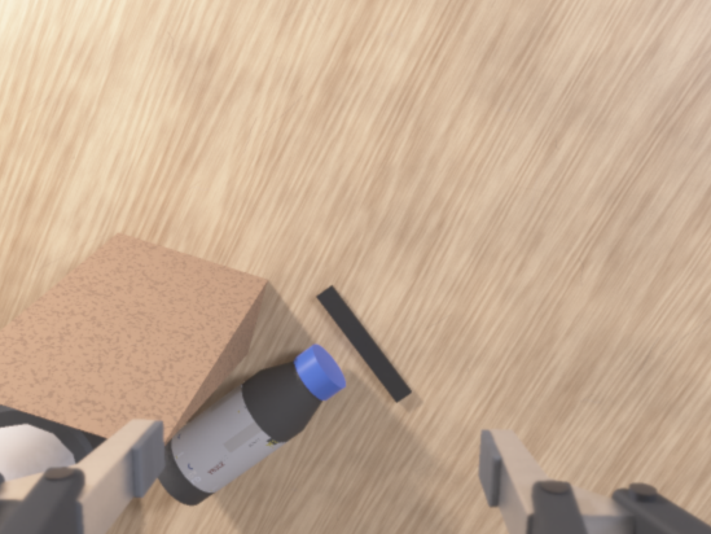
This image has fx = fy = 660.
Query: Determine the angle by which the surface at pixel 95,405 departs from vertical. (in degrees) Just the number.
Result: 19
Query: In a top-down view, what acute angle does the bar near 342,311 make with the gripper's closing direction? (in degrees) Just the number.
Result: 52
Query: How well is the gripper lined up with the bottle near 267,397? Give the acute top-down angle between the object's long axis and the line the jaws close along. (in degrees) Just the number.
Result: 39
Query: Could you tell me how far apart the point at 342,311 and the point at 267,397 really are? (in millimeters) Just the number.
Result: 66
